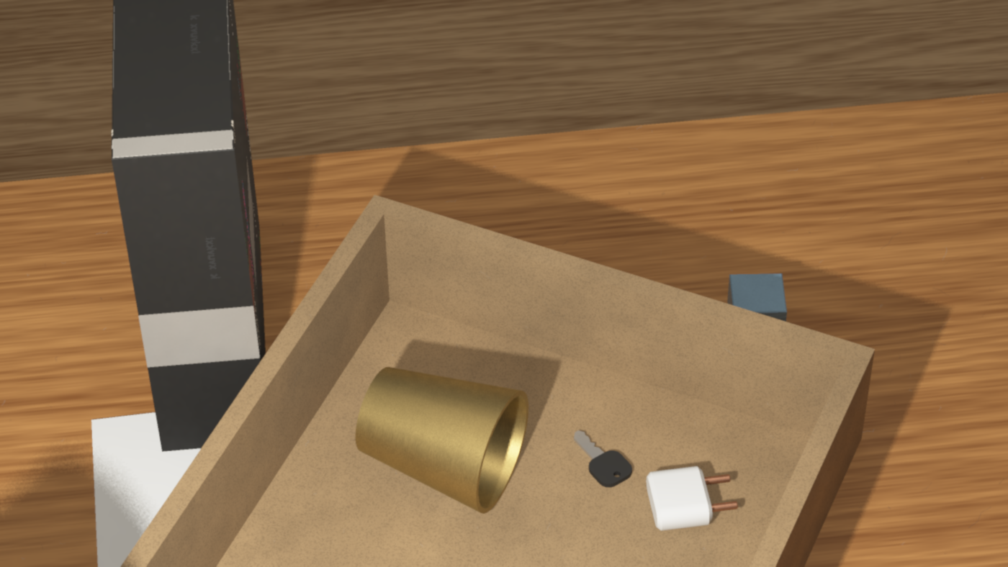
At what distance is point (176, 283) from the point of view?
50.54 inches

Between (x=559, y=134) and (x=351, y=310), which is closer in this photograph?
(x=351, y=310)

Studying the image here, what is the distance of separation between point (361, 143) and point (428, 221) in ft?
4.620

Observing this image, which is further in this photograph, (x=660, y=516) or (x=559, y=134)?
(x=559, y=134)

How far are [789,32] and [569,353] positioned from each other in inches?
61.72

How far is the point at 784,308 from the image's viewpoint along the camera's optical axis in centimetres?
142.1

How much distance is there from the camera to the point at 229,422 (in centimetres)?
129.9

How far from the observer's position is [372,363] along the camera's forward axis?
142.3 centimetres

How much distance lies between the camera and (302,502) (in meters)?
1.353

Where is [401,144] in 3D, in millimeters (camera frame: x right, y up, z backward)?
(-116, 157, -2796)

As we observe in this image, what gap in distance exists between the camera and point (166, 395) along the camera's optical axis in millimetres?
1346

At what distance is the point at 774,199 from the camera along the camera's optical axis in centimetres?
151.7

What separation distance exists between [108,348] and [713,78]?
153.3cm

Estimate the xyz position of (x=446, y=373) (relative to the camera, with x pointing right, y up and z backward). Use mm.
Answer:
(-33, -51, -1417)

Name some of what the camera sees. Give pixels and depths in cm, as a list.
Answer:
- key [604, 463]: 136.6 cm
- box [187, 207]: 124.5 cm

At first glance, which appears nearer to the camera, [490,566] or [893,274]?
[490,566]

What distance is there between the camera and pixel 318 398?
1394 millimetres

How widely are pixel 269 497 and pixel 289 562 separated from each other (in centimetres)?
4.6
